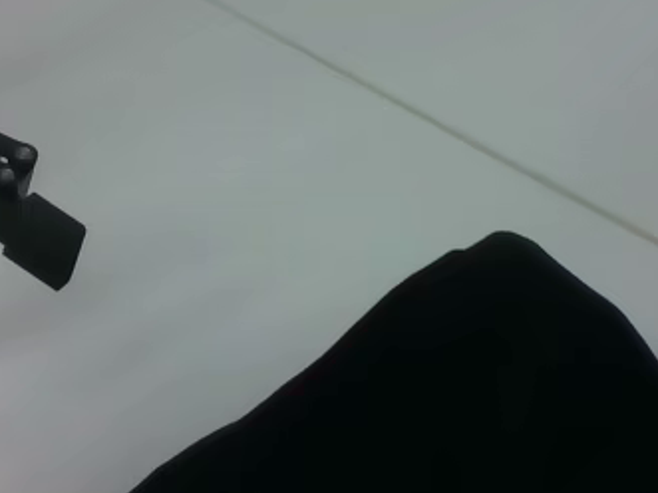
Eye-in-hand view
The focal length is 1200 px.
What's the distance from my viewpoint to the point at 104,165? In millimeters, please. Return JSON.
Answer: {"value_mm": 591}
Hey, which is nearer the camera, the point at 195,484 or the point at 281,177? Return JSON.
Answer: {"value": "point at 195,484"}
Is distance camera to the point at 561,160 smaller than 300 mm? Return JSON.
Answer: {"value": false}
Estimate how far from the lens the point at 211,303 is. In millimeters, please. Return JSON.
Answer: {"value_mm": 494}
